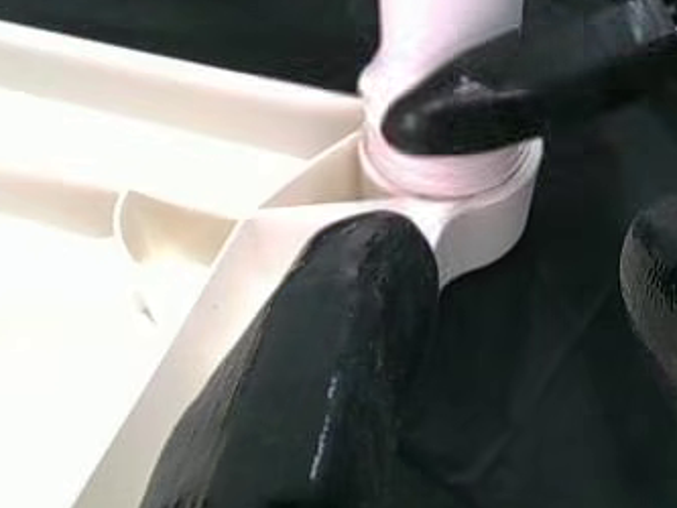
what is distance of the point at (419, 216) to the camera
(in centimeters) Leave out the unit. 20.9
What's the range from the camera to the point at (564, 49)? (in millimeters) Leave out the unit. 167
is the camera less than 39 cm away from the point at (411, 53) yes
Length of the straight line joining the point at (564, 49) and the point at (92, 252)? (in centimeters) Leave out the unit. 14.6
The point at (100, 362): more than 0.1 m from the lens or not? yes
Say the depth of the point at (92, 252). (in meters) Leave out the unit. 0.246
